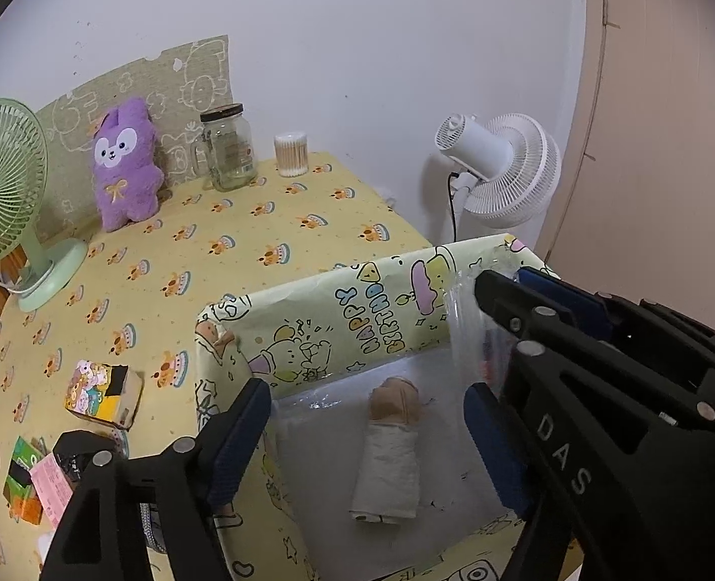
Tell me how far into the scene the bench at column 272, row 232 sits, measured from the camera. Answer in cm. Roughly is fine. -> About 37 cm
In this photo, does the purple plush toy at column 125, row 166 lie less than 20 cm from the point the shot was taken from? -> No
Next, the distance between the box at column 312, row 302 and the purple plush toy at column 125, row 166. Answer in cm. Roughly is fine. -> About 46 cm
How much further from the lens than the surface at column 124, row 198 is the surface at column 414, row 56 in cm? Roughly is fine. -> About 15 cm
What distance separates the box at column 312, row 302 from the camera in cm? Roughly is fine. -> About 15 cm
